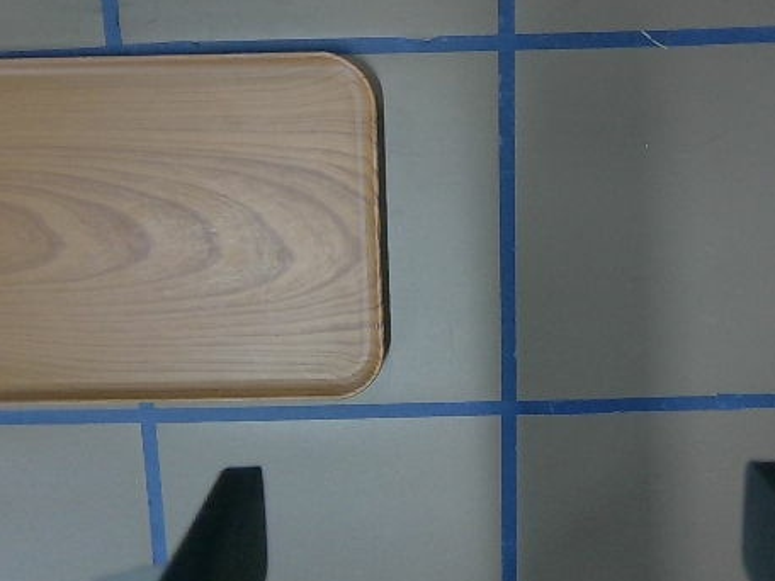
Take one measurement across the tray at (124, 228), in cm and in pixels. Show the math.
Real size ≈ 22.4 cm
Edges: (133, 59), (140, 398)
Apparent size = √((140 − 133)² + (398 − 59)²) = 339 px
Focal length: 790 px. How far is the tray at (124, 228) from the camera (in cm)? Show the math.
Depth = focal length × real size ÷ apparent size = 790 × 22.4 ÷ 339 = 52.2 cm
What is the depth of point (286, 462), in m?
0.533
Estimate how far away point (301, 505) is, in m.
0.539
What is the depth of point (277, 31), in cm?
48.5
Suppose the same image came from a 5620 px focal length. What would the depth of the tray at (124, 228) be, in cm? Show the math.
Depth = focal length × real size ÷ apparent size = 5620 × 22.4 ÷ 339 = 371.4 cm
